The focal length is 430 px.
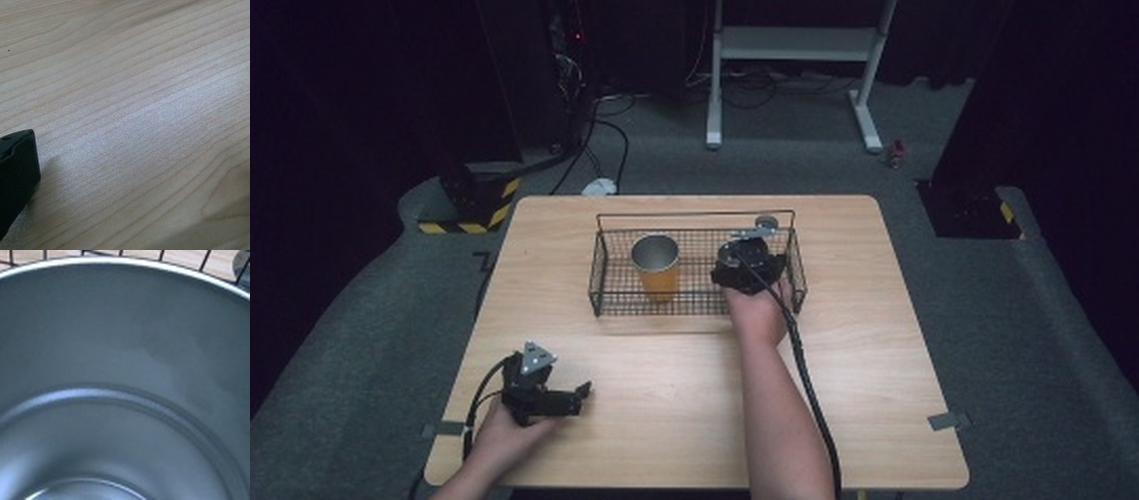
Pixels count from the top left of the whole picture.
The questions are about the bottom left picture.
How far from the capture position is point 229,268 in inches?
9.54

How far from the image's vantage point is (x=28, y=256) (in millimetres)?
224

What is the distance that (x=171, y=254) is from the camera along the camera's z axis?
24.2 cm

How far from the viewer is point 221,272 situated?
0.240 metres
